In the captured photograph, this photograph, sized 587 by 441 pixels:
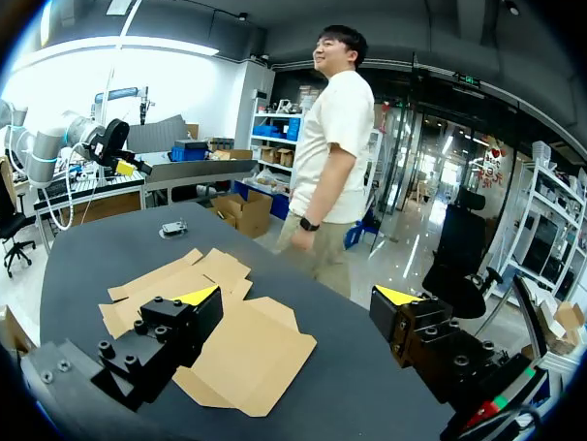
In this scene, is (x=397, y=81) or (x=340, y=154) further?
(x=397, y=81)

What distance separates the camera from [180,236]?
1.915ft

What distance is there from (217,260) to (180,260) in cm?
10.3

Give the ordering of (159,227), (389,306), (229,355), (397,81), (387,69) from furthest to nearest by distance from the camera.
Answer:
(397,81) → (387,69) → (159,227) → (229,355) → (389,306)

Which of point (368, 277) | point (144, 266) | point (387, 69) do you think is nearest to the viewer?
point (144, 266)

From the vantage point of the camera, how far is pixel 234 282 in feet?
1.486

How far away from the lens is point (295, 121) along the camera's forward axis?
278.7cm

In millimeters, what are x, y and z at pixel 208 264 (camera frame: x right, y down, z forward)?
(-221, 114, 493)

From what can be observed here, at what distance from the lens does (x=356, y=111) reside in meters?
0.614

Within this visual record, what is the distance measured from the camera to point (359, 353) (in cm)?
31.1

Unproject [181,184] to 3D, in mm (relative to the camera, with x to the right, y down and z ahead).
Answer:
(-1166, -370, 1878)

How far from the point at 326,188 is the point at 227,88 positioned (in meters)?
3.664

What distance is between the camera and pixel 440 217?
372.1 centimetres

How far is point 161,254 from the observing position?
478 mm

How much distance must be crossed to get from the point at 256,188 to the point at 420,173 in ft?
11.691

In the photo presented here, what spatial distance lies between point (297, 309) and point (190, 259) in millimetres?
308

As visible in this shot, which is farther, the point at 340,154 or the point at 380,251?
the point at 380,251

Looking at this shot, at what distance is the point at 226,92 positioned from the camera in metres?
3.130

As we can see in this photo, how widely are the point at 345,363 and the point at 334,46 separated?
1.052m

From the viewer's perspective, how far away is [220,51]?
2511mm

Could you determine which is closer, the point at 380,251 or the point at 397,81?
the point at 380,251

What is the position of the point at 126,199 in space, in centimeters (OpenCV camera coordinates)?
(-124.9, -15.6, 114.1)

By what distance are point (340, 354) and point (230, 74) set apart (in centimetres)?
423.7
